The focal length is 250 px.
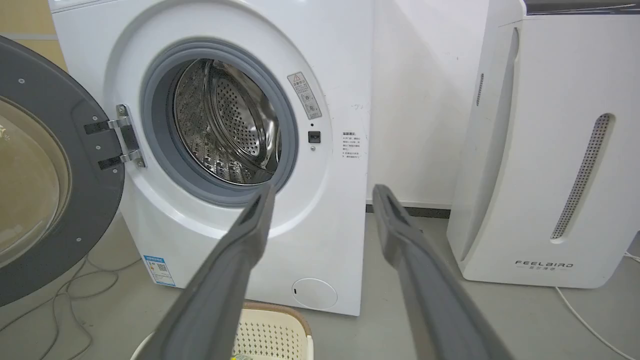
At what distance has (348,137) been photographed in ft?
1.36

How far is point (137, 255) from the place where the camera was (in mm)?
877

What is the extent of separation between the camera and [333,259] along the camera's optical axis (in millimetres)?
536

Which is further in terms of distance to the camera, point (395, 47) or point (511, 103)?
point (395, 47)

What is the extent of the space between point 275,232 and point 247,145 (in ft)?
1.50

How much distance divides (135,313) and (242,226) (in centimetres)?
83.0

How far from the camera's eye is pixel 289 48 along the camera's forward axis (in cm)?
38.8

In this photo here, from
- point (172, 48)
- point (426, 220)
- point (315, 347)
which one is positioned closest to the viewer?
point (172, 48)

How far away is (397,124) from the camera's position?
879 millimetres

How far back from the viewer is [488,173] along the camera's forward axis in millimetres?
590

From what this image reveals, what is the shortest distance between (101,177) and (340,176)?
0.48 meters

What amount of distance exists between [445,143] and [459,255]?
0.38m

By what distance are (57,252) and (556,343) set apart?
107.9cm

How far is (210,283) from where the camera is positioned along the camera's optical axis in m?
0.07

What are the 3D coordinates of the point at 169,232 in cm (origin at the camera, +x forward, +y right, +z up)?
(60.1, -37.2, -13.7)

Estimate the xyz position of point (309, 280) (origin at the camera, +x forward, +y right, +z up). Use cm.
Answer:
(57.9, -2.4, -24.4)

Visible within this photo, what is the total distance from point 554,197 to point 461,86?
431 mm

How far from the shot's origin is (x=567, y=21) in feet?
1.32

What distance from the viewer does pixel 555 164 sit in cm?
50.1

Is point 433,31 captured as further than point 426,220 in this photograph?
No

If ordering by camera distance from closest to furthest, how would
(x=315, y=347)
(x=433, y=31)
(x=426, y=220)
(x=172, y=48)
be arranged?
(x=172, y=48) → (x=315, y=347) → (x=433, y=31) → (x=426, y=220)

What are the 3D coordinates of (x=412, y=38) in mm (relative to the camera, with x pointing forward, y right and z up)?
(765, 291, 436)

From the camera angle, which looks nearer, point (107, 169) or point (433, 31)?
point (107, 169)
